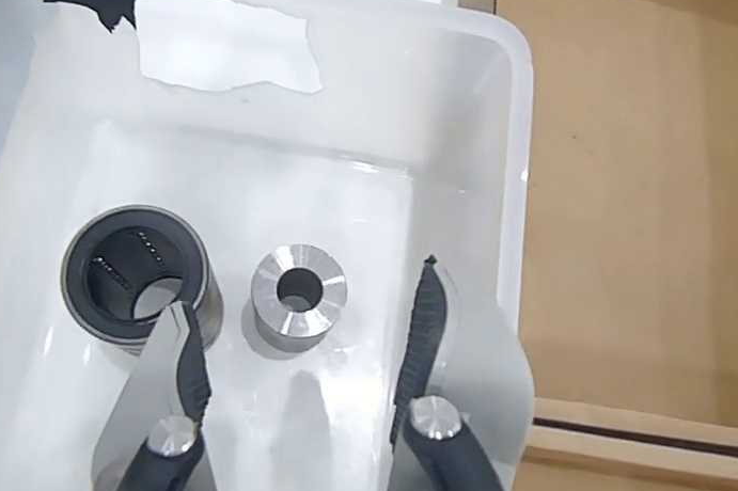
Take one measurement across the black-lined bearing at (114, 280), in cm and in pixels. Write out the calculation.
Actual size ≈ 5.2 cm
Edge pixels: (61, 285), (212, 273)
Size in pixels = √((212 - 61)² + (285 - 273)²) = 151 px
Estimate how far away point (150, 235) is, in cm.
19.1
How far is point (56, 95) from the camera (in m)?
0.25
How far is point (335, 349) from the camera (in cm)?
25.2
